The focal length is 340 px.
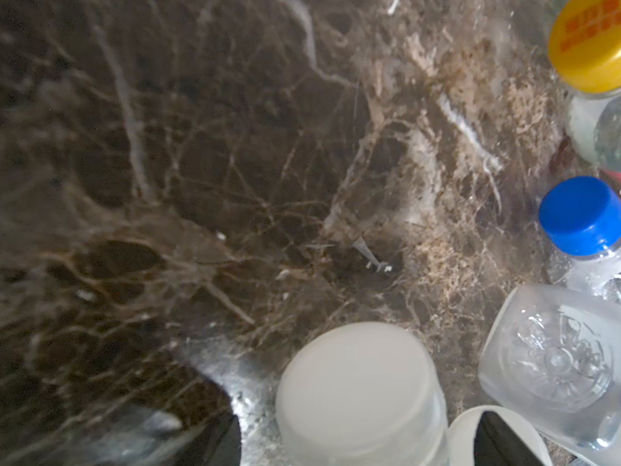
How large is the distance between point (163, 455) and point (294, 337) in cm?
4.4

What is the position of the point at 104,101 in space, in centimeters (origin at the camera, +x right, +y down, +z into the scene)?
(-4.0, -2.4, 7.4)

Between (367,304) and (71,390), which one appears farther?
(367,304)

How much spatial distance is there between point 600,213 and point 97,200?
17.1cm

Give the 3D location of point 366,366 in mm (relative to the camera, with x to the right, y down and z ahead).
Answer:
(14, 30, 78)

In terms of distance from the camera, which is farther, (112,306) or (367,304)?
(367,304)

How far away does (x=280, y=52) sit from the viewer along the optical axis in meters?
0.087

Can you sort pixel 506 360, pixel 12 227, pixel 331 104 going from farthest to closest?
1. pixel 506 360
2. pixel 331 104
3. pixel 12 227

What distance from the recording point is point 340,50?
9.4cm

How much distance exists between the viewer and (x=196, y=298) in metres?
0.089

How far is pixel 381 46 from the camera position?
0.099 meters

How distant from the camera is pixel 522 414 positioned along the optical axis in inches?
5.00

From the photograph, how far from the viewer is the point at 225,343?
95mm

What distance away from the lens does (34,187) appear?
72 millimetres

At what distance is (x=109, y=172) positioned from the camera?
0.252ft

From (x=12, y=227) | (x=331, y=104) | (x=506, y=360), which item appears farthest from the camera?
(x=506, y=360)

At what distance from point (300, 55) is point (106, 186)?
2.12 inches

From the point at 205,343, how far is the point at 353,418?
0.044 m

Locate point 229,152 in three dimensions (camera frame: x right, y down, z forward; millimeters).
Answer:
(-19, -18, 86)

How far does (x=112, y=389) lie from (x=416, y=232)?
0.099 meters

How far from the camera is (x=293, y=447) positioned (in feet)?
0.233

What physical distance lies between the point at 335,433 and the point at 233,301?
42 millimetres
